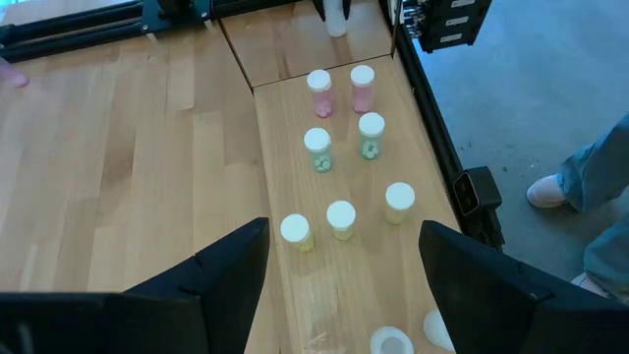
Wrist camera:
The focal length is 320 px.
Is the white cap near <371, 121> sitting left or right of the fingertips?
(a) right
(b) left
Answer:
a
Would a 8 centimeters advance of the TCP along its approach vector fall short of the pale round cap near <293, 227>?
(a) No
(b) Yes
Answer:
b
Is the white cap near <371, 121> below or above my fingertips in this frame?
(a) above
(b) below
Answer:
a
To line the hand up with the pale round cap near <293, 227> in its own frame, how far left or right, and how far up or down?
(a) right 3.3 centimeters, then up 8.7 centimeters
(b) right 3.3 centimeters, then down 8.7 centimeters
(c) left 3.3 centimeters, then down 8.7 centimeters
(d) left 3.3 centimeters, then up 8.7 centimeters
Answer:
c
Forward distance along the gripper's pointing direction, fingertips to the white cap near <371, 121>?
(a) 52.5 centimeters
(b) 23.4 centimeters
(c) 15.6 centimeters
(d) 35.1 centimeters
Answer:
b
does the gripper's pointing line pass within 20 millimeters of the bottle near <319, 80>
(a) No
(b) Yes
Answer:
a
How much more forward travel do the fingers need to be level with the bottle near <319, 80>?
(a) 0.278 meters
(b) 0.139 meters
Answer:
a
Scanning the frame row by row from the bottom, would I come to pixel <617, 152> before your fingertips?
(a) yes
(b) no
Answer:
b
